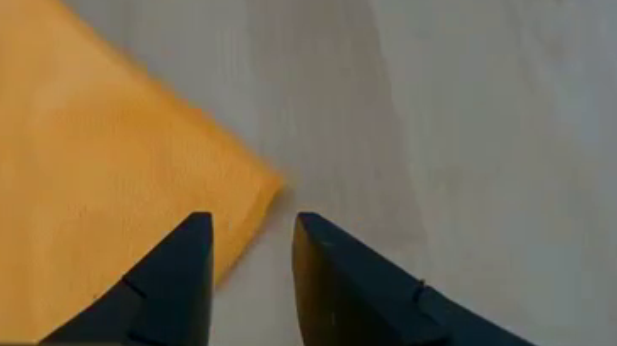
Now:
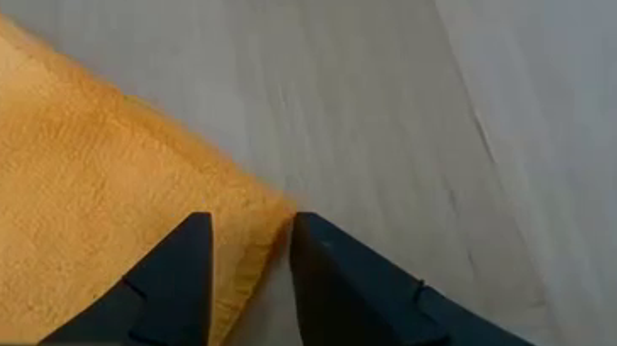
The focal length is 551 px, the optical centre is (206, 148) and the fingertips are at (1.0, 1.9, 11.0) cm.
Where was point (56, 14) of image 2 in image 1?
[129, 31]
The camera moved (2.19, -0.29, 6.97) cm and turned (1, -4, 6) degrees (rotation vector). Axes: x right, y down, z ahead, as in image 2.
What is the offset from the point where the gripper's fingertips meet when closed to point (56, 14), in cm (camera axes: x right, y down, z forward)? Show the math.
In image 1: (129, 31)
Lens distortion: small
With the camera's turn undone = (129, 31) rotated by (-1, 4, -6) degrees = (157, 48)
Parallax in x = 157 − 56 = 101 px
Pixels from centre = 157 − 206 = -49 px
Depth = (focal length × move right − pixels from centre × move ahead) ÷ parallax = (551 × 2.19 − (-49) × 6.97) ÷ 101 = (1206.69 − (-341.53)) ÷ 101 = 1548.22 ÷ 101 = 15.3 cm
Right of the camera = (x − centre x) × depth ÷ focal length = (56 − 206) × 15.3 ÷ 551 = -4.2 cm
Down from the camera = (y − centre y) × depth ÷ focal length = (14 − 148) × 15.3 ÷ 551 = -3.7 cm
Offset = (right, down, depth) − fingertips = (-4.2, -3.7, 15.3) − (1.0, 1.9, 11.0) = (-5.2, -5.6, 4.3) cm
If I closed now, would that point be between the fingertips? no
